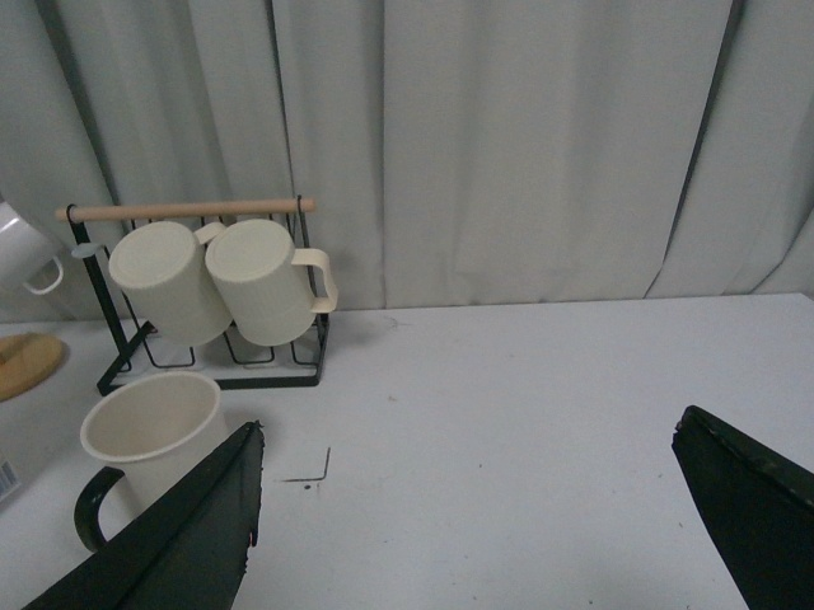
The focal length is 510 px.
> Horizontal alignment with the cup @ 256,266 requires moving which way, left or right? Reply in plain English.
The side of the gripper that the cup @ 256,266 is on is the left.
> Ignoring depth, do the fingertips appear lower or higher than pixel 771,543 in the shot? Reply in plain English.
The fingertips are higher in the shot.
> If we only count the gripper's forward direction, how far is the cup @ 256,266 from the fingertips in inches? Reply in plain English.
The approach-axis offset between the TCP and the cup @ 256,266 is 12.0 inches.
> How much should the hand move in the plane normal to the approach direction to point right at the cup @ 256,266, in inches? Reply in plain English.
Aligning the claw with the cup @ 256,266 in the gripper's own frame takes 5.3 inches left and 4.3 inches down.
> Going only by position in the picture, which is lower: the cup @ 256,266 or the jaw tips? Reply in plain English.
The jaw tips are lower in the picture.
